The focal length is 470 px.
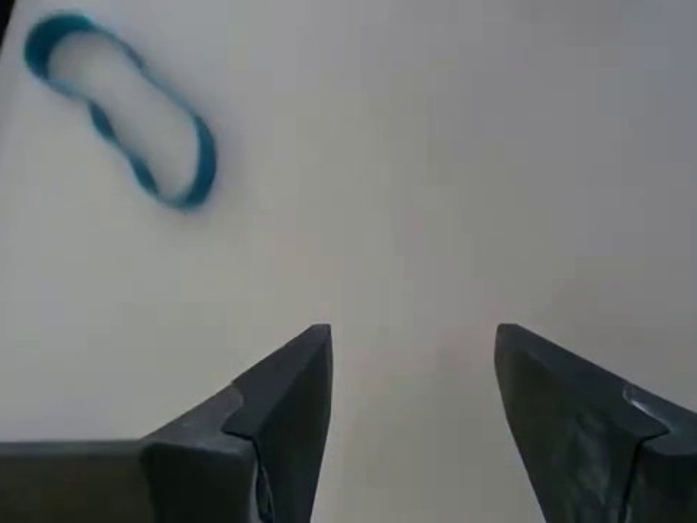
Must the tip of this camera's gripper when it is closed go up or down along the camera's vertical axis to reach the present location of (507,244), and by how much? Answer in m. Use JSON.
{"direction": "up", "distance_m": 0.028}

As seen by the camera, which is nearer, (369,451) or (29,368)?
(369,451)

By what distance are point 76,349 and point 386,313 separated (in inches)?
6.57

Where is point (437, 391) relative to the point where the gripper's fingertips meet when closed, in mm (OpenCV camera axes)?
(25, 38, 101)

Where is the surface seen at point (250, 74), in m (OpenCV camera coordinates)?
(-0.054, -0.104, 0.265)

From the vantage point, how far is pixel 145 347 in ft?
0.805

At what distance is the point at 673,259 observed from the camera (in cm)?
19.8

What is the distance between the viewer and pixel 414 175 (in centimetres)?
23.3

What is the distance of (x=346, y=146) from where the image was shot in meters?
0.244

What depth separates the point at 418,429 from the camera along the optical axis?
208 mm

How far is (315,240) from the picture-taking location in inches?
9.33

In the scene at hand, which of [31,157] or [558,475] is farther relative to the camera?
[31,157]

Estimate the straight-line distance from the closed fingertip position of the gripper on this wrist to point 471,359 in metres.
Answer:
0.111

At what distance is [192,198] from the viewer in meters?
0.256

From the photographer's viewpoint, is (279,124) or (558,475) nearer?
(558,475)

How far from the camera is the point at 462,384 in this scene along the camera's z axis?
20.8 centimetres

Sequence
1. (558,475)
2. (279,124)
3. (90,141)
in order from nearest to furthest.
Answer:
(558,475) → (279,124) → (90,141)

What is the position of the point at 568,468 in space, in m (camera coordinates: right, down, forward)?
(0.035, 0.033, 0.072)

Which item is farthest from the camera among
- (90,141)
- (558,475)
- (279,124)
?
(90,141)

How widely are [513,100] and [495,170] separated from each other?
3.7 cm

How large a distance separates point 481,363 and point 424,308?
3.5 centimetres

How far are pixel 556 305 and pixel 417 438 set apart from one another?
0.086 metres

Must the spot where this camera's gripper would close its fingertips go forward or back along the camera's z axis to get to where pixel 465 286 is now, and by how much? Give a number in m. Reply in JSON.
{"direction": "forward", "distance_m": 0.108}

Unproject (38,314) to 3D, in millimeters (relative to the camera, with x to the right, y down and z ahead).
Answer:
(-169, 29, 263)

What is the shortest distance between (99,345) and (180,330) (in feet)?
0.154

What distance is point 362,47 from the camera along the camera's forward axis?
0.831 feet

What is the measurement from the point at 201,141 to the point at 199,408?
0.213 meters
